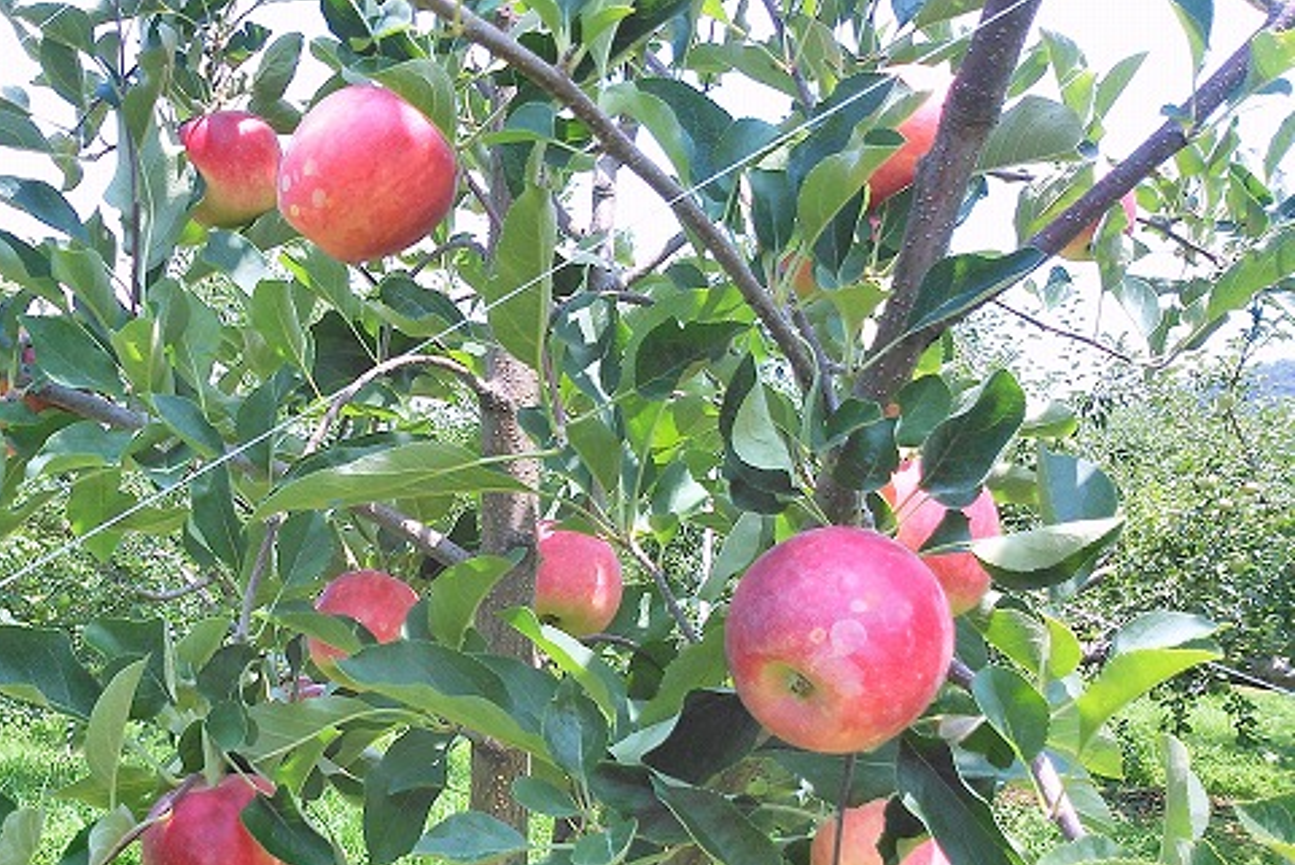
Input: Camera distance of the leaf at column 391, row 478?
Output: The camera is 779 mm from the leaf at column 391, row 478.
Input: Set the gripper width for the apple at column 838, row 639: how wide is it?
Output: Around 84 mm across.
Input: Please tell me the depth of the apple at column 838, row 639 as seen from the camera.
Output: Approximately 730 mm.
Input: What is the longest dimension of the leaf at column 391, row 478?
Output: That's around 98 mm.
